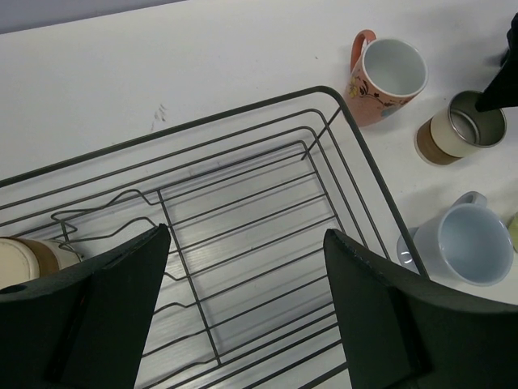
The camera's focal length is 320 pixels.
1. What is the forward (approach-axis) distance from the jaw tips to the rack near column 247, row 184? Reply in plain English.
The forward distance from the fingertips along the approach axis to the rack is 19.2cm.
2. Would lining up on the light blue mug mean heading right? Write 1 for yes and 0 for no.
1
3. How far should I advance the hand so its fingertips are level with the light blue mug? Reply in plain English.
The axial distance from the jaws to the light blue mug is 11.9cm.
